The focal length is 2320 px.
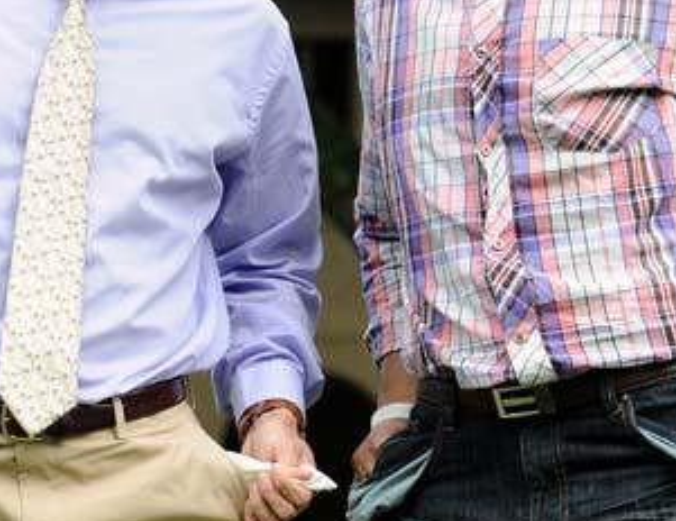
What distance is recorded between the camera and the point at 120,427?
3.06m

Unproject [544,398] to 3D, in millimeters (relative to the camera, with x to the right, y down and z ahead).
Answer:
(268, 179, 3013)

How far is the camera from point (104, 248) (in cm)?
306

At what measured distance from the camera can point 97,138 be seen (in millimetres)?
3081

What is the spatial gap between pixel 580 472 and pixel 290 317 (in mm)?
550

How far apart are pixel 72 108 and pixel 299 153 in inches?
17.2

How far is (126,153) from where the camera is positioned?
10.2 ft

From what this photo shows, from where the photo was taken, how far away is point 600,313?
298cm

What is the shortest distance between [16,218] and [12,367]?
20 centimetres

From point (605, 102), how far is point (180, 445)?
0.72m

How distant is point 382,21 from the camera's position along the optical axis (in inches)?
129

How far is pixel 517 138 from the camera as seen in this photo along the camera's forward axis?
303cm

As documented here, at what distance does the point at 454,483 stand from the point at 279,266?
1.55 ft

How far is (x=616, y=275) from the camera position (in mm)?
2987

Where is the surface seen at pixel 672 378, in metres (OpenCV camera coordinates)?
(0.43, 0.15, 2.98)

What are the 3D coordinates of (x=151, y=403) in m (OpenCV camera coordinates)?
(-0.25, 0.19, 3.10)

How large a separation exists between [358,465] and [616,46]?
0.77 m

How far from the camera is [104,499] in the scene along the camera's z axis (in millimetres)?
3037
